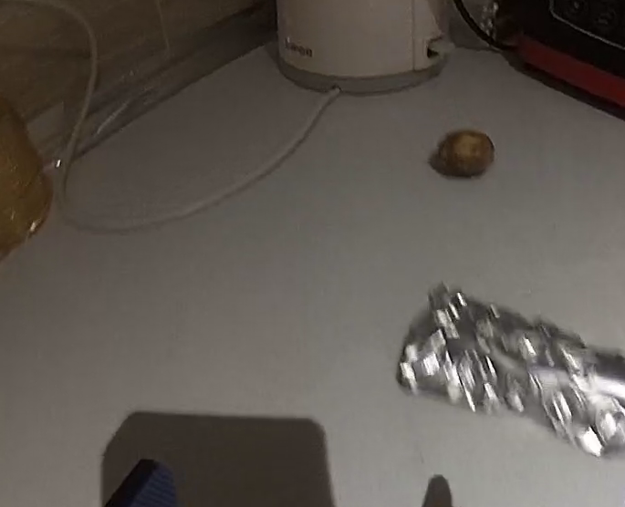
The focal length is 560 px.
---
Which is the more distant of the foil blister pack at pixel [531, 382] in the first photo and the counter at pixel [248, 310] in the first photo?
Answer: The counter.
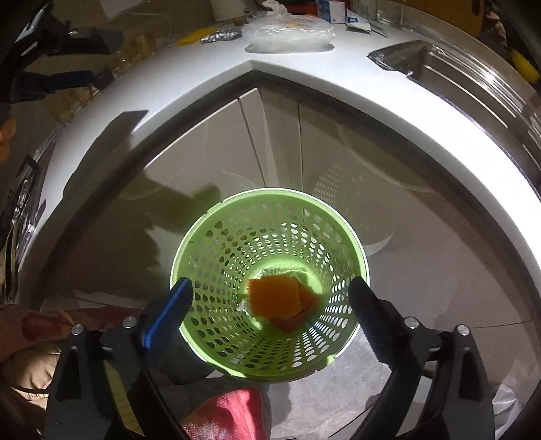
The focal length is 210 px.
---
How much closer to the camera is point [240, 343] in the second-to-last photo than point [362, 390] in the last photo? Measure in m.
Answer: 0.349 meters.
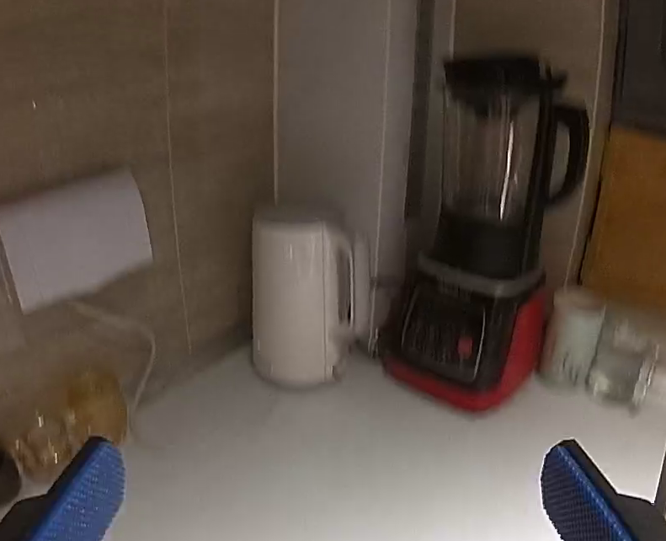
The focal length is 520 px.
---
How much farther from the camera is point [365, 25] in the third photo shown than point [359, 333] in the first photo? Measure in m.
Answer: 0.385 meters.
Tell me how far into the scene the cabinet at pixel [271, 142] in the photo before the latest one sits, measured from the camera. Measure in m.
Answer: 0.378 meters.
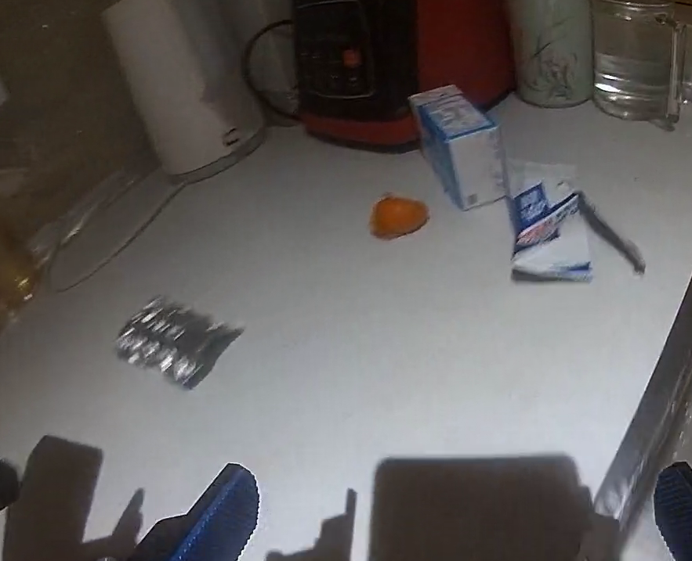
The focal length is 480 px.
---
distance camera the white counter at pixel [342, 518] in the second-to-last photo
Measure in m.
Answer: 0.529 meters.
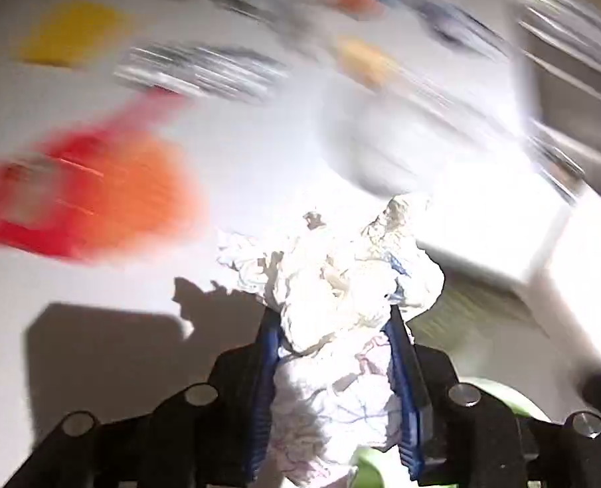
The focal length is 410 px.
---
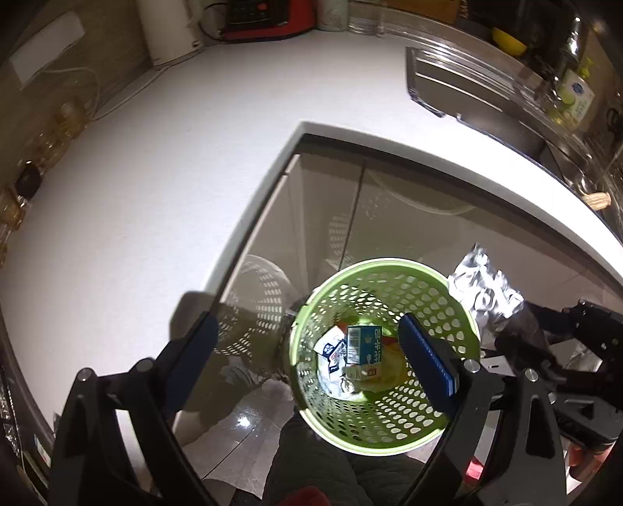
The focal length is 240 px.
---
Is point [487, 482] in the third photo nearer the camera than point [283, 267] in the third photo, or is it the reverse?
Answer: Point [487, 482] in the third photo.
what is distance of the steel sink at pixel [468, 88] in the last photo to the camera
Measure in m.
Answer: 0.424 meters.
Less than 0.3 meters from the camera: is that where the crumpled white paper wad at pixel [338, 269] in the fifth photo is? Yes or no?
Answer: Yes.
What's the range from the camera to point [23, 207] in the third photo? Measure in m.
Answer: 0.491 meters.
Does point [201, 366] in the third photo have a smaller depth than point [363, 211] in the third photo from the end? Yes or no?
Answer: No.
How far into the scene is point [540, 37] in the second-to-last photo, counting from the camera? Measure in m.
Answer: 0.511 meters.
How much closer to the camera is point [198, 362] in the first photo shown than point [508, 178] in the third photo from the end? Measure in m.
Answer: 0.075 meters.
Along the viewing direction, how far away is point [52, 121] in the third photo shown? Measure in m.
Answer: 0.513 meters.
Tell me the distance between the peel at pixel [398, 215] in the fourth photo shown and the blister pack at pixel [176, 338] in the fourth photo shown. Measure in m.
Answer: 0.183 meters.
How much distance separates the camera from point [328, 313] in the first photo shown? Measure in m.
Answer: 0.288 meters.
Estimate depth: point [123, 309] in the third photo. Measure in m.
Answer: 0.664 meters.
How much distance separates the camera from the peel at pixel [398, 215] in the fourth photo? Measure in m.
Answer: 0.351 meters.
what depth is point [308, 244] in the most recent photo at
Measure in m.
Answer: 0.482 meters.
